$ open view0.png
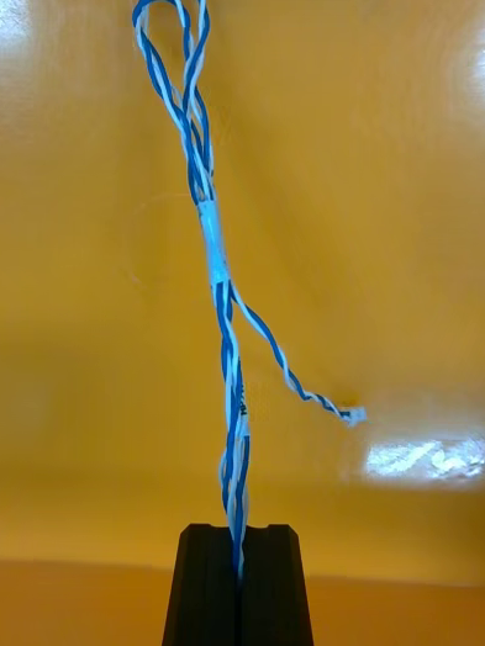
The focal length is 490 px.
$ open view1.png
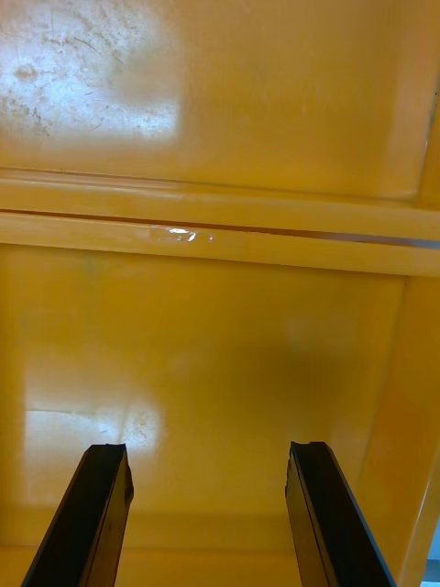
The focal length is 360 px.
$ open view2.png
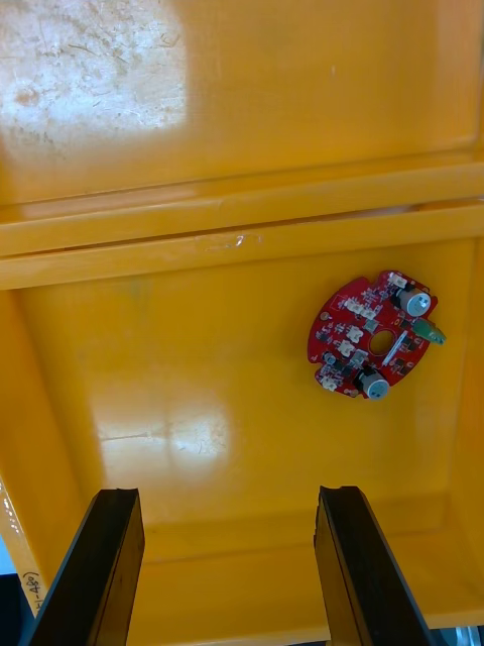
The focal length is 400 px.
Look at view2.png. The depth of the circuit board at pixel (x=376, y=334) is 26.4 centimeters.
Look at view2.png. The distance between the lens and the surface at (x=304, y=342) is 27.4 centimeters.
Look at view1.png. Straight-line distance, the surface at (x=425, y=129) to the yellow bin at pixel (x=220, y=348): 20.0 centimeters.
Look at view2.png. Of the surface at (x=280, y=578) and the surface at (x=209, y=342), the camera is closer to the surface at (x=209, y=342).
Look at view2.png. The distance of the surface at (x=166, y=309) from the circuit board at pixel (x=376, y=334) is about 14.0 centimeters.
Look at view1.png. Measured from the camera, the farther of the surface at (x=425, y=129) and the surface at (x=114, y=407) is the surface at (x=114, y=407).
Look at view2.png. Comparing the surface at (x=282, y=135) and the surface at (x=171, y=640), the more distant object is the surface at (x=171, y=640).
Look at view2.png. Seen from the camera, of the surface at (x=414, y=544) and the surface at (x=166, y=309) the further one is the surface at (x=414, y=544).
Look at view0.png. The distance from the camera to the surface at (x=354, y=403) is 16.5 centimeters.
